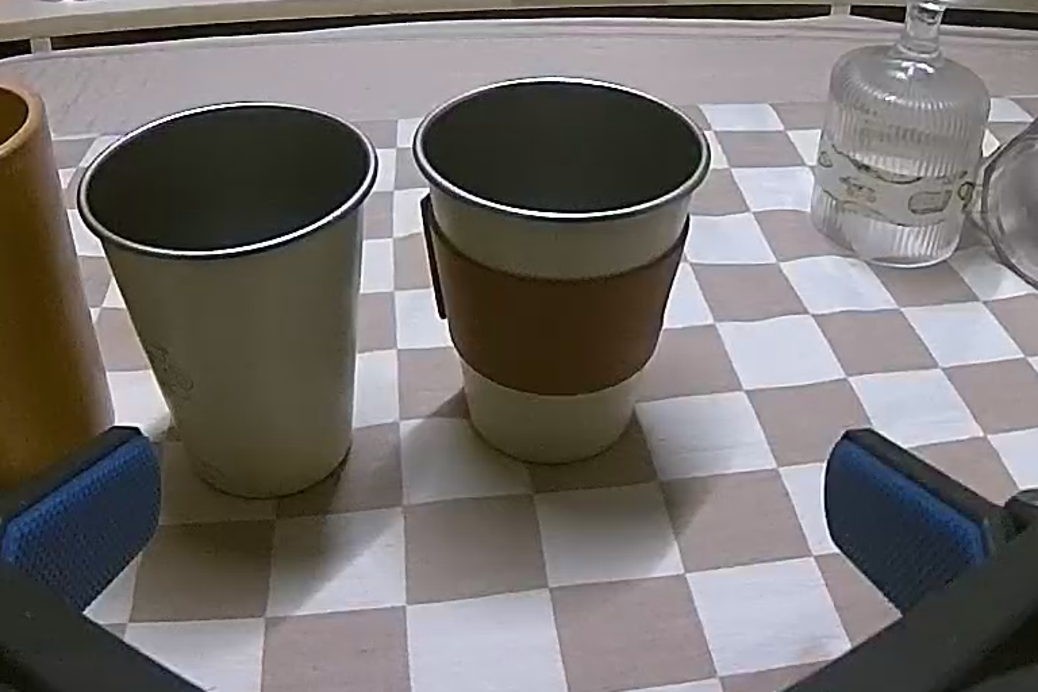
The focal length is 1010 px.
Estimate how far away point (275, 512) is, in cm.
30.0
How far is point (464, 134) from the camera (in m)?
0.312
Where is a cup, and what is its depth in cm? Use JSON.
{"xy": [220, 212], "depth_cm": 31.0}
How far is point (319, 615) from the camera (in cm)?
26.5
